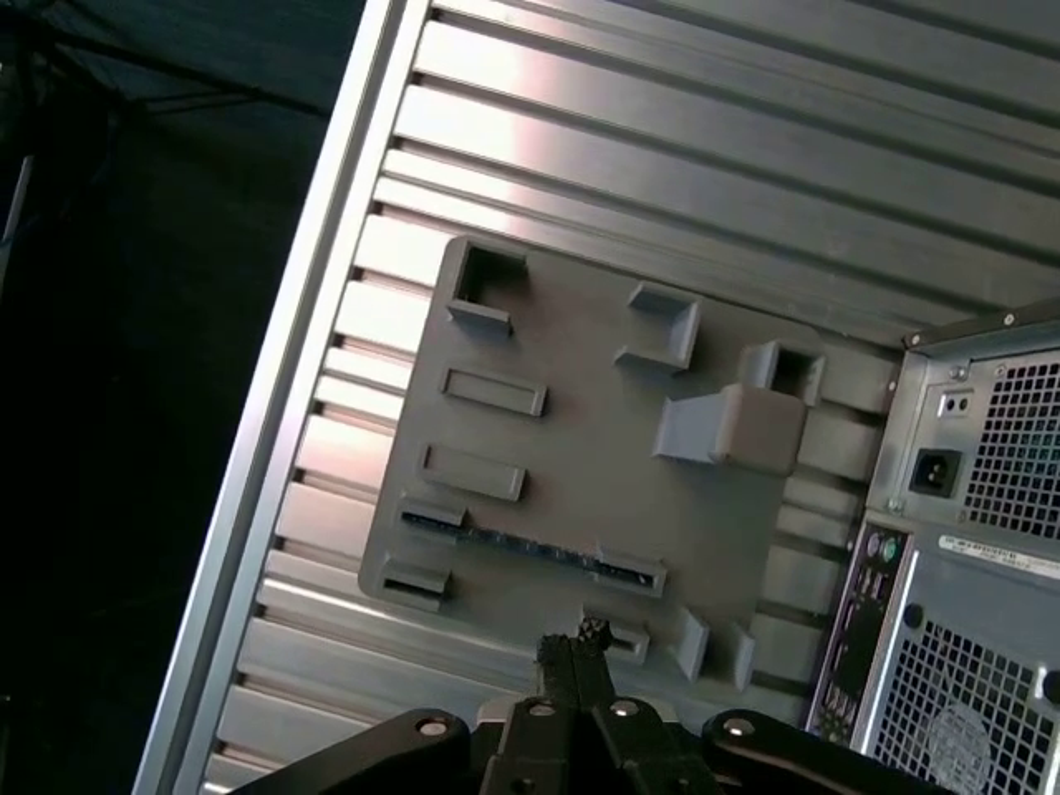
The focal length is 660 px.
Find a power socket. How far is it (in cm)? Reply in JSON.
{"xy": [934, 471], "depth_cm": 33.7}
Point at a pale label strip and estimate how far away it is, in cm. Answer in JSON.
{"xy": [997, 557], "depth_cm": 25.7}
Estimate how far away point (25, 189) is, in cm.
100.2
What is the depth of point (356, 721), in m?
0.366
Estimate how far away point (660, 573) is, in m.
0.341
